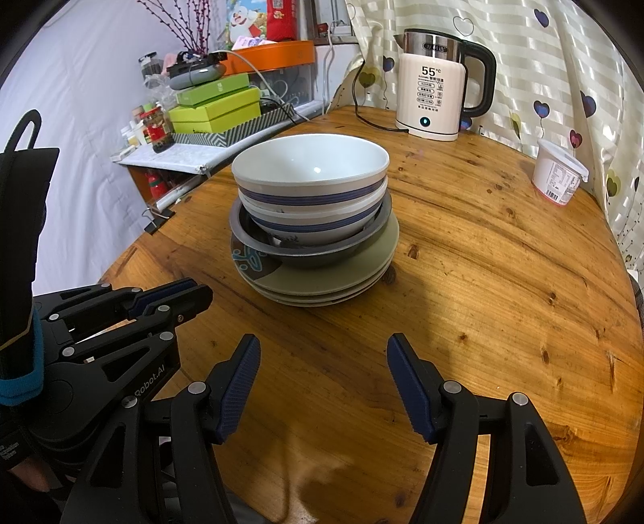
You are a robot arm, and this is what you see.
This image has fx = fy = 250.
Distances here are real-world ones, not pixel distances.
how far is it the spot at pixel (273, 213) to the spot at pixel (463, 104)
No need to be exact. 0.49 meters
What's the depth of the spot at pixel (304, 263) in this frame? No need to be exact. 0.17 meters
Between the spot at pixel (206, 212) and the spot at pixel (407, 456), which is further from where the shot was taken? The spot at pixel (206, 212)
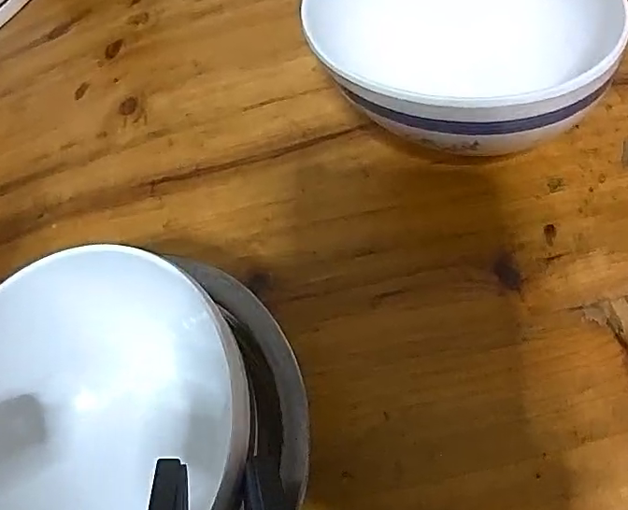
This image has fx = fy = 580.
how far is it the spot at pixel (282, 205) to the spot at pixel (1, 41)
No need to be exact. 0.33 meters
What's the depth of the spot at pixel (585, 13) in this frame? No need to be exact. 0.18 meters
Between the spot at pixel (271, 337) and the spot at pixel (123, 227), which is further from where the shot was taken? The spot at pixel (123, 227)
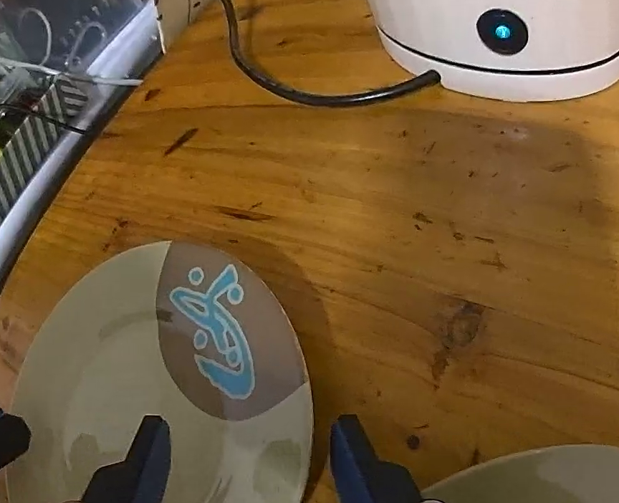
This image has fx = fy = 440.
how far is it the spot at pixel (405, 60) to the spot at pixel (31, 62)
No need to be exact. 0.36 meters
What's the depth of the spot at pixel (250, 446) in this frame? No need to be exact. 0.12 meters
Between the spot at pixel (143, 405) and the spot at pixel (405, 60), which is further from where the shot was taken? The spot at pixel (405, 60)
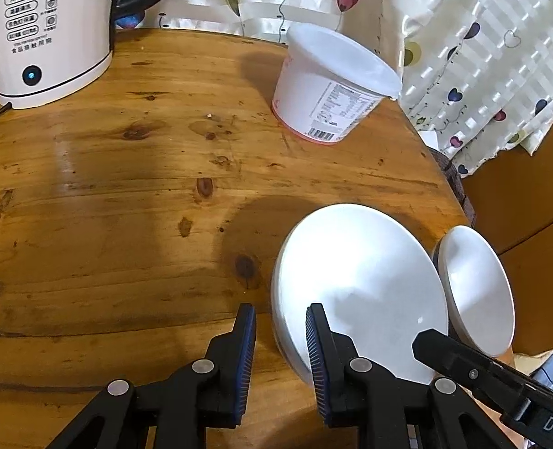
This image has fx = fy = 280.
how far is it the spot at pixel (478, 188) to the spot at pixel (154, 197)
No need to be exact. 1.00 meters
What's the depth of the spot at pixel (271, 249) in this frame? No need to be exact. 0.19 meters
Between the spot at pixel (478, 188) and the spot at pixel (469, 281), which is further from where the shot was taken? The spot at pixel (478, 188)
